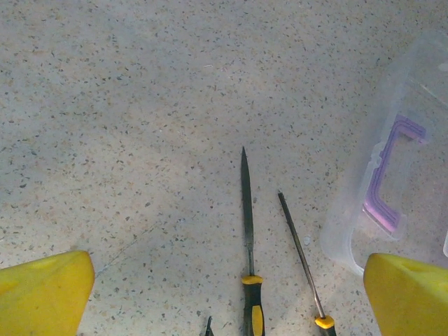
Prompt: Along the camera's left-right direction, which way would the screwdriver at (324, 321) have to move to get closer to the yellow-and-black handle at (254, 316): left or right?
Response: Left

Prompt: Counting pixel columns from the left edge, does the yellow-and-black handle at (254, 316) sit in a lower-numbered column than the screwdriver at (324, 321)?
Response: Yes

